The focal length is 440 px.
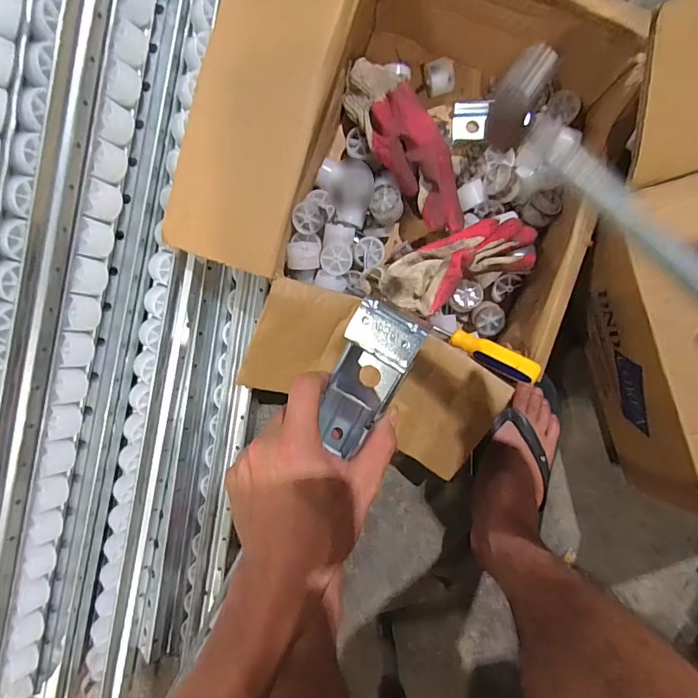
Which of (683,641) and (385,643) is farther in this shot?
(683,641)

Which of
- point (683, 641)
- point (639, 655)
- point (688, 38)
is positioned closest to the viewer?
point (639, 655)

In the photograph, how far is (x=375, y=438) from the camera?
289 millimetres

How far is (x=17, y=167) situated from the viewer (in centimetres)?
35.6

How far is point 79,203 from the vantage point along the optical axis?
0.392m

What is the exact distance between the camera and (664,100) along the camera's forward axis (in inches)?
13.89

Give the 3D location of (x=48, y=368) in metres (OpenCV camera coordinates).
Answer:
(-0.273, 0.018, 0.396)

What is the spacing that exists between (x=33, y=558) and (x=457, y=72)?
2.262ft

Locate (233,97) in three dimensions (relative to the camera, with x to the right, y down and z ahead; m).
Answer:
(-0.105, -0.230, 0.398)

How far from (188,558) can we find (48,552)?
143mm

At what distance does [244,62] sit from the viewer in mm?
393

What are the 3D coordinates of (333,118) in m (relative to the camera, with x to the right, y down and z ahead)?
(-0.017, -0.260, 0.494)

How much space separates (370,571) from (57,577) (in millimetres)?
348

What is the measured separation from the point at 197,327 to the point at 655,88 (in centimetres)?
46.8

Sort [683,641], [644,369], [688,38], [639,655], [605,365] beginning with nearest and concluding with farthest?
[639,655], [688,38], [644,369], [605,365], [683,641]

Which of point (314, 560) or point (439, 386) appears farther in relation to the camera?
point (439, 386)

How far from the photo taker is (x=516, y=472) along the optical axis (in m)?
0.474

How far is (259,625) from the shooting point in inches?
9.57

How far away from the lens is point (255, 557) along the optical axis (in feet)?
0.852

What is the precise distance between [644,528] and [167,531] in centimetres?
58.1

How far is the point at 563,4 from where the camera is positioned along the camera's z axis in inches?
15.56

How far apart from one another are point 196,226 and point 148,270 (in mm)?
86

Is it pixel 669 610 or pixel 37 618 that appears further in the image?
pixel 669 610
